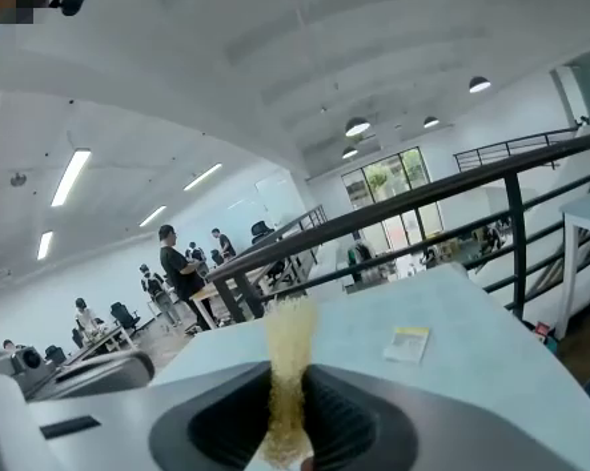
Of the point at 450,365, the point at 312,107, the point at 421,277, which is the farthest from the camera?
the point at 312,107

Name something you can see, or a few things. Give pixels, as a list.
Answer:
- yellow sponge (291, 355)

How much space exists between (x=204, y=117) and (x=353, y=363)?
76.94 inches

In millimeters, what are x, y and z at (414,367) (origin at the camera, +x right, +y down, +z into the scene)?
(239, 252, 305)

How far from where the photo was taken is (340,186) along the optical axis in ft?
19.796

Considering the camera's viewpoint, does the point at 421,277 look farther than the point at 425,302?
Yes

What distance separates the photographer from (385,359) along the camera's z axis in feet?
1.182

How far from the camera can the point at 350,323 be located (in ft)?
1.775

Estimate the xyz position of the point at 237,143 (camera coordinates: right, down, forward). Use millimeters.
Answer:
(-666, -1106, 2267)

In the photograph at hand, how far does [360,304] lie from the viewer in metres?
0.622

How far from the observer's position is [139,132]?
2665 mm

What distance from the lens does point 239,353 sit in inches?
24.46

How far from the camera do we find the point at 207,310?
2239 millimetres

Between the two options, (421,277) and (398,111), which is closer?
(421,277)

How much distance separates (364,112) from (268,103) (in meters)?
2.975

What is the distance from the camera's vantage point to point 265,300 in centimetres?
102.5

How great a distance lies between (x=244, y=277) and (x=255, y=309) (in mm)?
190

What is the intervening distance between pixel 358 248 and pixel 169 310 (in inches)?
208.68
